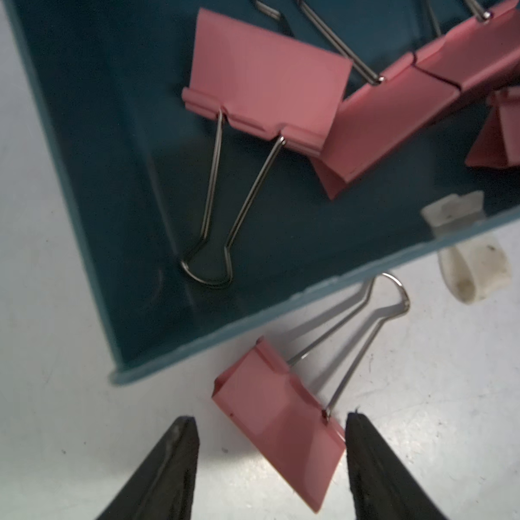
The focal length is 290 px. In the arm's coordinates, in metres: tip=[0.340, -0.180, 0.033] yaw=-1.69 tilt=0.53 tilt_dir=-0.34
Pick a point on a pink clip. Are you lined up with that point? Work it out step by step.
Pink clip: at (265, 405)
Going straight down, the gripper lands at: (262, 426)
Offset right in the image ≈ 0.001 m
Offset up in the image ≈ 0.006 m
Image right, in the arm's axes = (cos(yaw), sin(yaw)) = (cos(-1.69), sin(-1.69)) = (-0.119, -0.993)
Image up, in the arm's axes = (-sin(yaw), cos(yaw)) = (0.993, -0.119)
Move = offset right · image right + offset up · image up = 0.001 · (-0.119, -0.993) + 0.006 · (0.993, -0.119) = (0.006, -0.002) m
New position = tip + move = (0.340, -0.180) + (0.006, -0.002) = (0.346, -0.182) m
Distance to move = √(0.006² + (-0.002)²) = 0.006 m
Lined up (within 0.02 m)? 0.006 < 0.02, so yes
